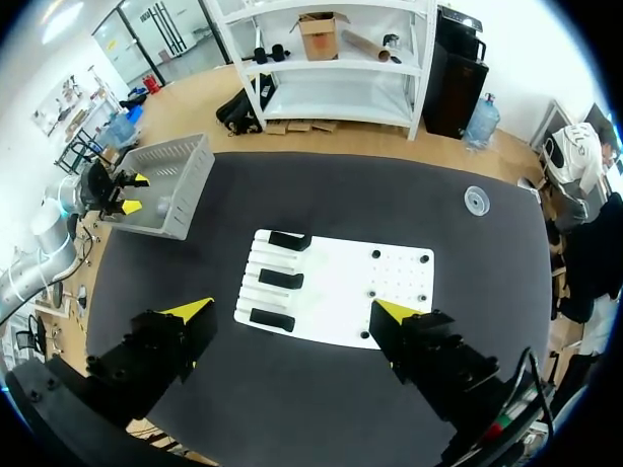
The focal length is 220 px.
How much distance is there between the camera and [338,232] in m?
0.35

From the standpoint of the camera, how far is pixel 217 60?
7.468 ft

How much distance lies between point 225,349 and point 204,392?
0.10 meters

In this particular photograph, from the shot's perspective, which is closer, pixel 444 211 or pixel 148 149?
pixel 444 211

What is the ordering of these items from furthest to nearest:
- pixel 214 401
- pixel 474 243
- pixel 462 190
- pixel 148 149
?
pixel 148 149, pixel 462 190, pixel 474 243, pixel 214 401

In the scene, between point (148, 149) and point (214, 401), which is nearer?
point (214, 401)

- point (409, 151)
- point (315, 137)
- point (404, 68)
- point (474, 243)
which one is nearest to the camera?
point (474, 243)

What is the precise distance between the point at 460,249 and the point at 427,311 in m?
0.12

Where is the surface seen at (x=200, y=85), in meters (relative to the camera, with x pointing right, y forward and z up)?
(-1.525, 2.169, 2.076)

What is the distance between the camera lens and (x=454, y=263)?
0.30 meters

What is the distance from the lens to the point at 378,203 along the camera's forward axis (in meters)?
0.36

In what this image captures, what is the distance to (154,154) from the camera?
44.2cm

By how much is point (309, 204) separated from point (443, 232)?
24.3cm

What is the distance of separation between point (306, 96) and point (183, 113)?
5.217ft

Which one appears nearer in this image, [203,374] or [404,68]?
[203,374]

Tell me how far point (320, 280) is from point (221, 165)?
1.108 ft

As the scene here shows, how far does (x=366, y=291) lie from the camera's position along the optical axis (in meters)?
0.30

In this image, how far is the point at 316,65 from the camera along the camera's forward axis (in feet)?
3.09

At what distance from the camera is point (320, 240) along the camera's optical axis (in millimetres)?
337

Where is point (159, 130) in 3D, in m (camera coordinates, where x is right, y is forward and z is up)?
(-1.800, 1.872, 1.239)

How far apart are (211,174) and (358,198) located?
32.3 cm

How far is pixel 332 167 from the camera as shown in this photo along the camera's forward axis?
0.40 meters

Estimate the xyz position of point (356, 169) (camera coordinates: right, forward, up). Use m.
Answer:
(0.087, 0.390, 0.121)
